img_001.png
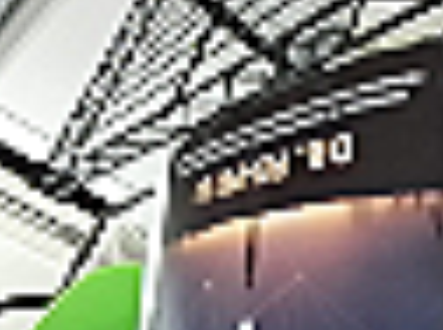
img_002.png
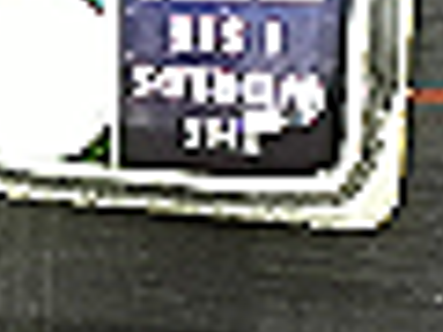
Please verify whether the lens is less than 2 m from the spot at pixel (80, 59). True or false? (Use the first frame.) true
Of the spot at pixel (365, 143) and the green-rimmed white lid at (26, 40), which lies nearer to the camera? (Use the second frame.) the spot at pixel (365, 143)
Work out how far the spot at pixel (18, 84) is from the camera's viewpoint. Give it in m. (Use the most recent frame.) 0.52 m
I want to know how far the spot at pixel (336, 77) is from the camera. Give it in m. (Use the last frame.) 0.43 m
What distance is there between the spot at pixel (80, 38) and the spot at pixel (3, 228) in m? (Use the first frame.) 1.80 m
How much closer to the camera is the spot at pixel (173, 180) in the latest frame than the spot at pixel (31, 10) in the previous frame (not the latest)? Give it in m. 0.72 m
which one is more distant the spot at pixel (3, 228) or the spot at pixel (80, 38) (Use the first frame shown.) the spot at pixel (3, 228)
